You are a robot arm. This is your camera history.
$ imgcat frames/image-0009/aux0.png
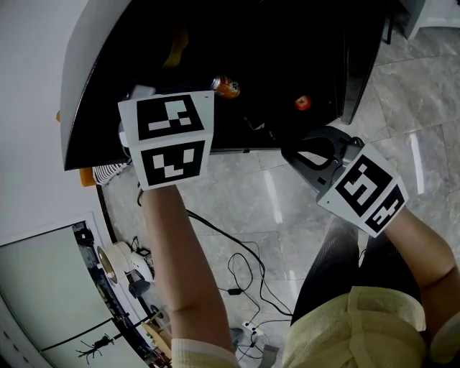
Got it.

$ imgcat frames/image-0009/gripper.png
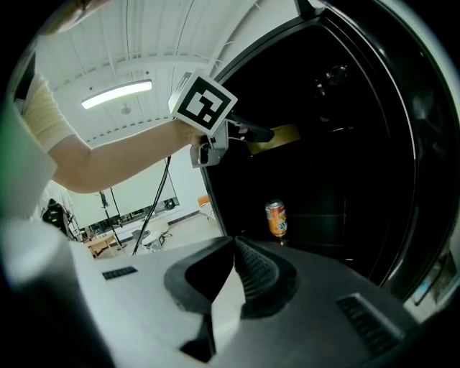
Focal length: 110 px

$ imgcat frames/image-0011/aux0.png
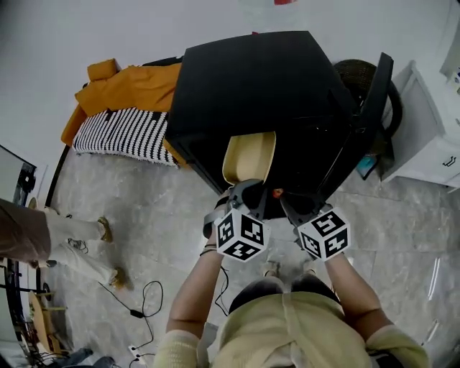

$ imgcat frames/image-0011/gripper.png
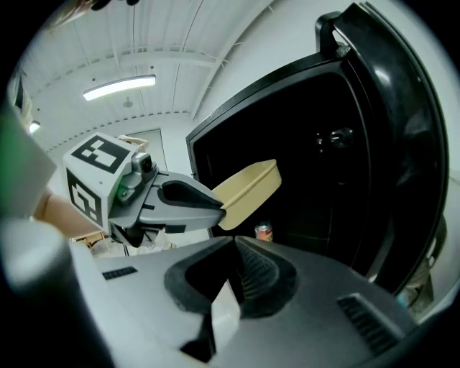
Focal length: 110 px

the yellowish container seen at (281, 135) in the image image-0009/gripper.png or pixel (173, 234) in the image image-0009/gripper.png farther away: Pixel (173, 234) in the image image-0009/gripper.png
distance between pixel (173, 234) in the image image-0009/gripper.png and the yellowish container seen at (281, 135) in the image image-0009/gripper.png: 2.38 metres
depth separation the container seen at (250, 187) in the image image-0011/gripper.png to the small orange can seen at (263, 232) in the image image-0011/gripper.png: 0.18 metres
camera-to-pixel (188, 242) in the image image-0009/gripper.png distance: 1.52 metres
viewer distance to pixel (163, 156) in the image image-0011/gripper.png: 2.55 metres
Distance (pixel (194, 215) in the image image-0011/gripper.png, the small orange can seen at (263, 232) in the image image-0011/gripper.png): 0.29 metres
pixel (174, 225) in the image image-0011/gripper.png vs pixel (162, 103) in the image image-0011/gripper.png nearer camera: Pixel (174, 225) in the image image-0011/gripper.png
